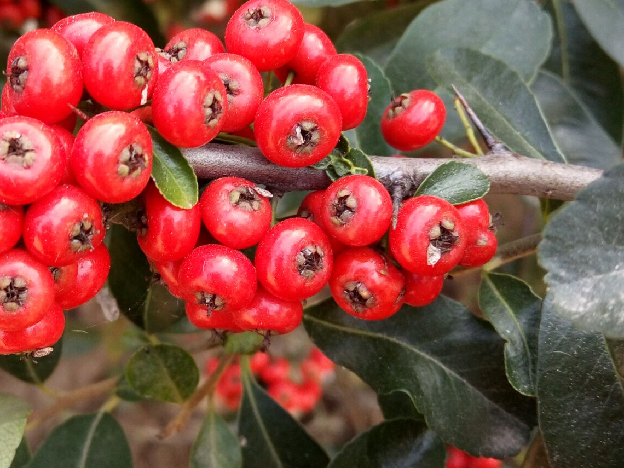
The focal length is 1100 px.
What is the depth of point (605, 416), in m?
0.089
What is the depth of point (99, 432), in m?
0.114
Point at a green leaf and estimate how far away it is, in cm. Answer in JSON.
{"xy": [433, 370], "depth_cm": 9.9}
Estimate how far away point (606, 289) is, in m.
0.077
